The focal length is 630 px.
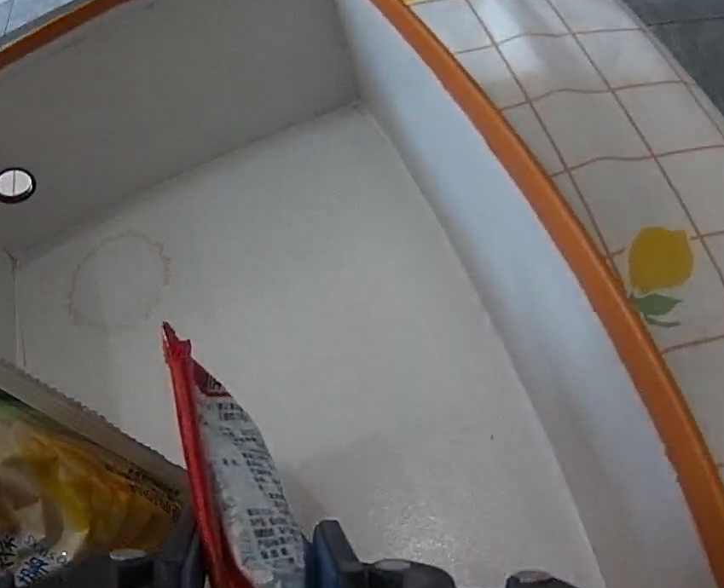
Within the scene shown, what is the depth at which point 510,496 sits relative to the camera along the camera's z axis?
22.0cm

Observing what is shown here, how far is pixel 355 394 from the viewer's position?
250 mm

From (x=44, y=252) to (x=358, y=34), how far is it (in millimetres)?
199

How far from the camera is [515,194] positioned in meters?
0.168

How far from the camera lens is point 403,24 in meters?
0.195

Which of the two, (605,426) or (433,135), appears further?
(433,135)

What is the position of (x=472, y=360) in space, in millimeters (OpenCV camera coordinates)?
(43, 25, 249)

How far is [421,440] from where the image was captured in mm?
237

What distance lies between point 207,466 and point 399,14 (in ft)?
0.492

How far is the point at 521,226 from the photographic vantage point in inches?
6.88

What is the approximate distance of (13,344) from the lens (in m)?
0.284

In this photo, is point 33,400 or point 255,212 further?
point 255,212

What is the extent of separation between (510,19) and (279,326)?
23.7 cm

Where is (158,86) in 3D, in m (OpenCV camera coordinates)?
(-0.089, -0.098, 0.274)

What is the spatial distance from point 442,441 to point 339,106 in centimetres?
18.2

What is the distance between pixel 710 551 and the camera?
4.33 inches

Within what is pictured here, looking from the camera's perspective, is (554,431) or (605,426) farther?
(554,431)

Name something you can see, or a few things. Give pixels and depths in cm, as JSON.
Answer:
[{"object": "red snack bag", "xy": [245, 481], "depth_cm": 13.1}, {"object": "checked lemon-print tablecloth", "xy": [700, 251], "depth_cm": 26.0}, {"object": "yellow bag", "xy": [33, 454], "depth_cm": 14.5}]
